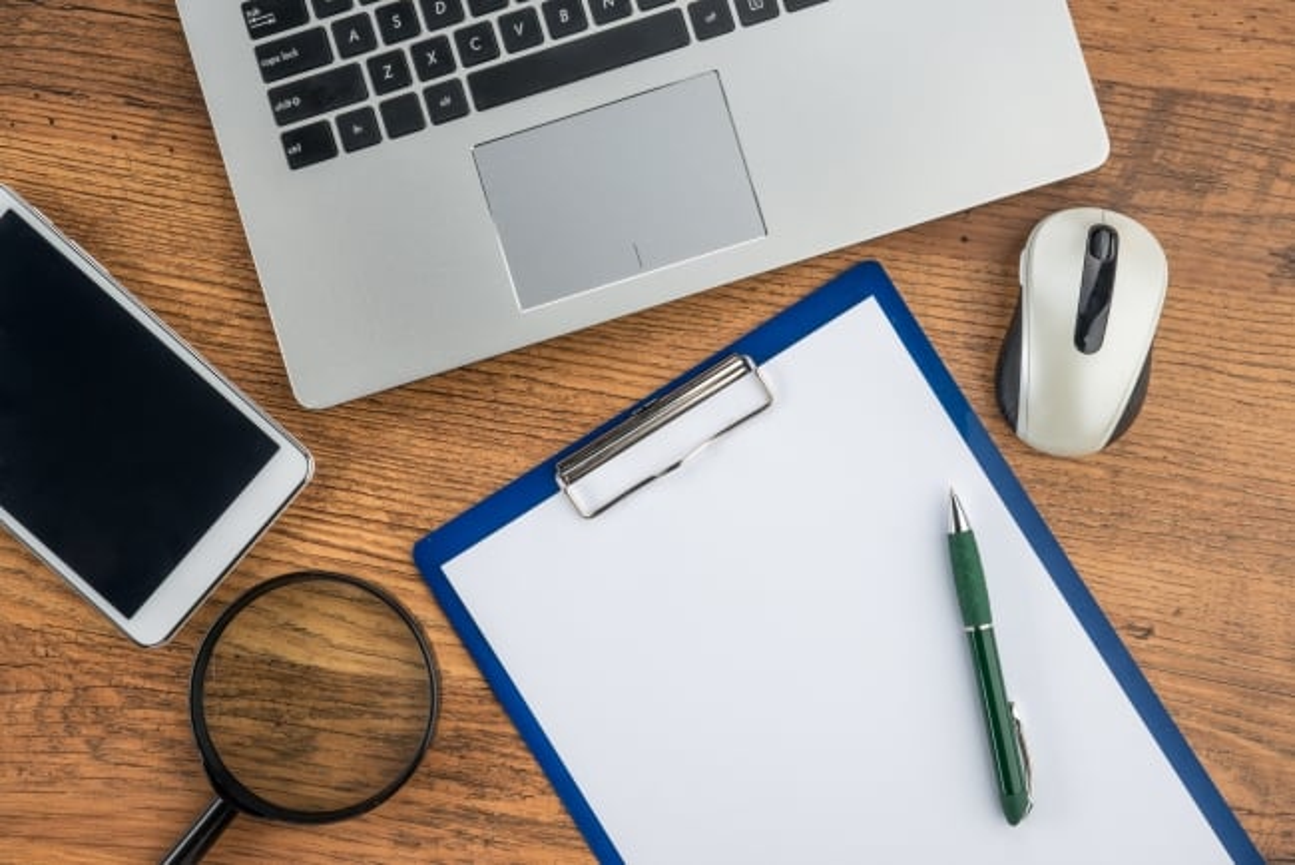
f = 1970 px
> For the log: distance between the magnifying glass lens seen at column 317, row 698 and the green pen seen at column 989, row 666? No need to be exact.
About 11 in.
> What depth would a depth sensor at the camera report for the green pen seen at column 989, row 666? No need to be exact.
About 32 in.
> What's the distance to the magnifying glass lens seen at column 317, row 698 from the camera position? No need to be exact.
About 32 in.
